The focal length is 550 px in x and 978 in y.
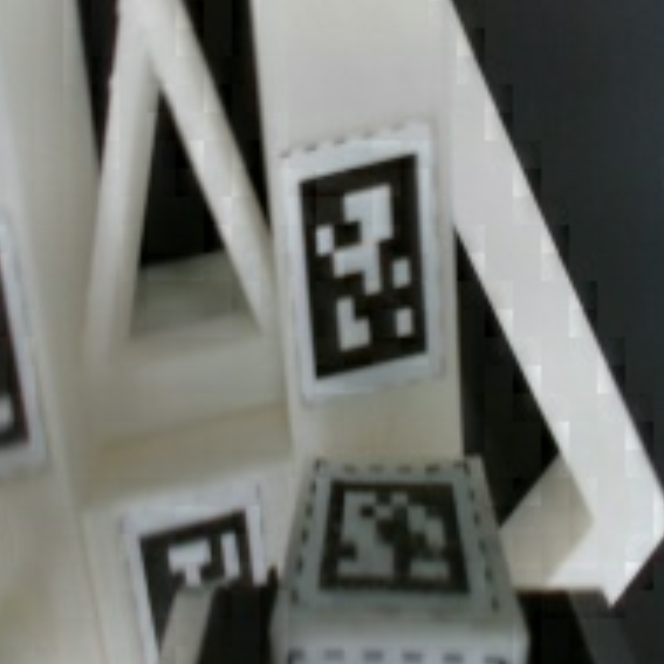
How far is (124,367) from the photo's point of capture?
10.5cm

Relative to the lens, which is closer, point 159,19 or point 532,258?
point 159,19

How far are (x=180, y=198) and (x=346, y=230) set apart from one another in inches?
4.06

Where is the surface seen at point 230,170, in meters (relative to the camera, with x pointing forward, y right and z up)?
(0.100, -0.018, 0.016)

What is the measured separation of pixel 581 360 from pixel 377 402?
4.25 inches

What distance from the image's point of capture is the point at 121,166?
0.10 m

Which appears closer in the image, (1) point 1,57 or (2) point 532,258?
(1) point 1,57

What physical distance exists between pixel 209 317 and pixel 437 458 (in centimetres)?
5.1

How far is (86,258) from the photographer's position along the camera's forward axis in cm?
11.2

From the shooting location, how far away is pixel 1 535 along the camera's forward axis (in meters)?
0.10

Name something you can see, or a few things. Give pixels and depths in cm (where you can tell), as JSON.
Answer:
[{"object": "tag", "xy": [367, 261], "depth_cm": 9.1}, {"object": "bar", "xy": [391, 535]}]

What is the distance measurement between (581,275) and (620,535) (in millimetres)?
52

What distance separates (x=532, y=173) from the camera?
18.6 cm

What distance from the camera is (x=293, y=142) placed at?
0.289 feet

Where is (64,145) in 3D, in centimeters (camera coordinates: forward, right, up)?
(10.8, -5.1, 2.0)

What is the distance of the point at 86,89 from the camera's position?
118 millimetres

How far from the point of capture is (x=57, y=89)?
0.351 feet

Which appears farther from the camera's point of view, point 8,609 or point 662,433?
point 662,433
